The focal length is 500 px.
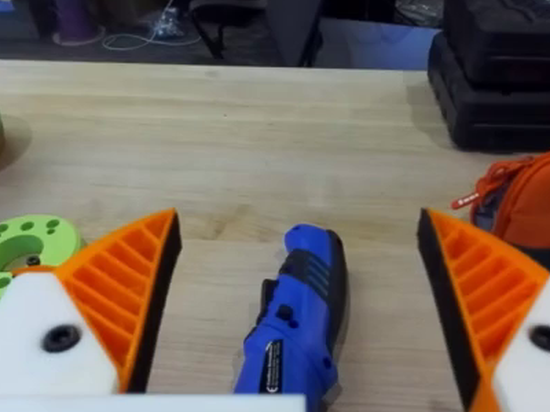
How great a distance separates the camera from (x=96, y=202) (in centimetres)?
44.8

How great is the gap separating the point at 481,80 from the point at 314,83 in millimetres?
213

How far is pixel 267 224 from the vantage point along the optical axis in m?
0.419

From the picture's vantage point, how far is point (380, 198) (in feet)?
1.439

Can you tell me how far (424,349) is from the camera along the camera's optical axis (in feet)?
1.060

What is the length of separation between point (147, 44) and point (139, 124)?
2563mm

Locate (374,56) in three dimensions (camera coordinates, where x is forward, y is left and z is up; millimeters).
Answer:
(1446, -290, 433)

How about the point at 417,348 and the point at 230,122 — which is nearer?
the point at 417,348

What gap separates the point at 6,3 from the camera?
9.382 ft

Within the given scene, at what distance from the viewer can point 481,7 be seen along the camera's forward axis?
453 mm

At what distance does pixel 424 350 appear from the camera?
0.323m

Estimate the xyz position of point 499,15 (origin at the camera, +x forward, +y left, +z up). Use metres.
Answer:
(0.435, -0.199, 0.169)

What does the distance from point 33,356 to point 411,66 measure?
55.59 inches

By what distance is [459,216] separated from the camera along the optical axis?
1.365ft

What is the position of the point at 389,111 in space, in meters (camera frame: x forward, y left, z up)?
(0.550, -0.127, 0.104)

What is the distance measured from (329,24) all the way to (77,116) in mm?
1123

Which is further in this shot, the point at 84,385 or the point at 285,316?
the point at 285,316

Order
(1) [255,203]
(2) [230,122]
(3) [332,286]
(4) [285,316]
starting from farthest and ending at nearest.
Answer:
(2) [230,122]
(1) [255,203]
(3) [332,286]
(4) [285,316]

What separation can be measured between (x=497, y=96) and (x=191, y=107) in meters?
0.319

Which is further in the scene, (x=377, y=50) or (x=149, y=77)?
(x=377, y=50)

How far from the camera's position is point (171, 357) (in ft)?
1.072

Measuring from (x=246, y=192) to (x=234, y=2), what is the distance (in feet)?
4.292

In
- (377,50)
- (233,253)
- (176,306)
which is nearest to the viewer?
(176,306)
